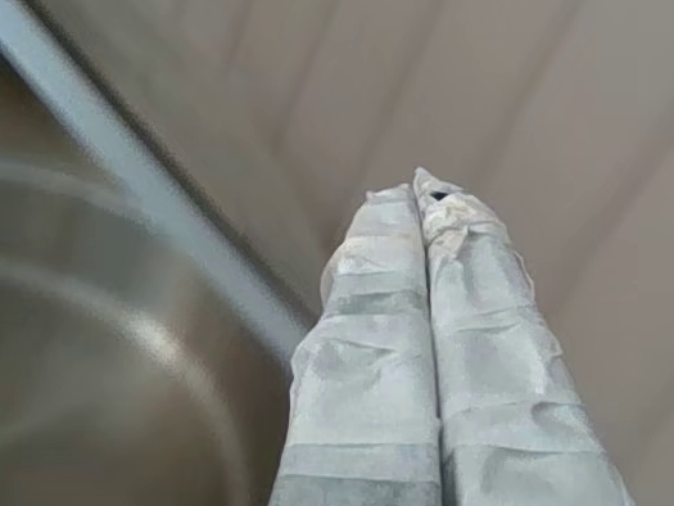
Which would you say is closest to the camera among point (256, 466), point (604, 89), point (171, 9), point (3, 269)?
point (604, 89)

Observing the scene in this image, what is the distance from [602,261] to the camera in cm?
40.3

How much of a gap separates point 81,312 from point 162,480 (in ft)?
0.407

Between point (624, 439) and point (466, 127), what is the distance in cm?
18.2

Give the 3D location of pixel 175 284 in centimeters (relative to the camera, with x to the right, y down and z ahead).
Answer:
(-9.8, 1.9, 50.2)

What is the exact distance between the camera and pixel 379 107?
50.0 centimetres

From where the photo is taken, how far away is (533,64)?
1.368 feet

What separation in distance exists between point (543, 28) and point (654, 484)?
0.229m

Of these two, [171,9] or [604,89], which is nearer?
[604,89]

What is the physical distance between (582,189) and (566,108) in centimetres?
4.1

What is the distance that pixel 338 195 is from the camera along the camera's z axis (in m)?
0.535

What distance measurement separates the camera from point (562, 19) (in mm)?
401

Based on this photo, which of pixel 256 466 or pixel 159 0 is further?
pixel 159 0

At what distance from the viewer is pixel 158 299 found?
0.514m

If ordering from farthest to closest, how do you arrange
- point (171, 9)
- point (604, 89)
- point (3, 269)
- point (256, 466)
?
point (171, 9)
point (3, 269)
point (256, 466)
point (604, 89)

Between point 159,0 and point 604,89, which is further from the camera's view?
point 159,0

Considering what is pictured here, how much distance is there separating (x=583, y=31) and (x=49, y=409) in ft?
1.148

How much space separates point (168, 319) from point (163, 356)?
0.023m

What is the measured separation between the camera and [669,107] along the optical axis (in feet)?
1.207

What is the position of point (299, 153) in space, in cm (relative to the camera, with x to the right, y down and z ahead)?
(-2.5, -6.7, 55.7)

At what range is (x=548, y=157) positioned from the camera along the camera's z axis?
418mm

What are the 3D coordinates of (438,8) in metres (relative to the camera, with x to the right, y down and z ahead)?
(0.056, -0.135, 0.457)

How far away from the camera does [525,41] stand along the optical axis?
418 mm
